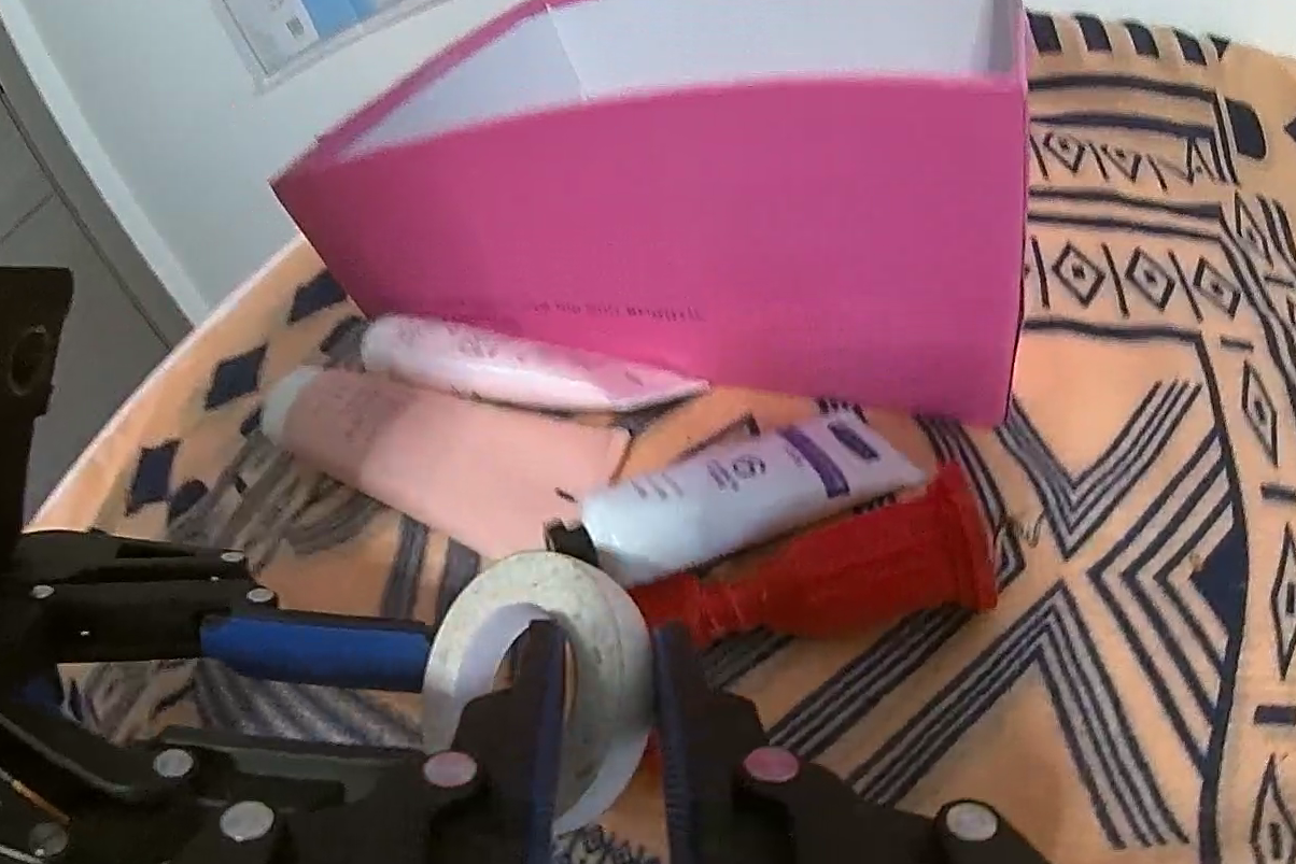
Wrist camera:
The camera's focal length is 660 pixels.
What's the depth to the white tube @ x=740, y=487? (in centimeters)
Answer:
The camera is 15.9 cm from the white tube @ x=740, y=487.
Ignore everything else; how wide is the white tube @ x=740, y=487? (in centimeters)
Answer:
The white tube @ x=740, y=487: about 2.7 cm.
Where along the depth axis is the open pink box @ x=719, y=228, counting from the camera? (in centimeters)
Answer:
Its depth is about 16.6 cm.
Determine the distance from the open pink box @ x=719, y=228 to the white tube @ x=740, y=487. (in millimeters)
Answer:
69 mm
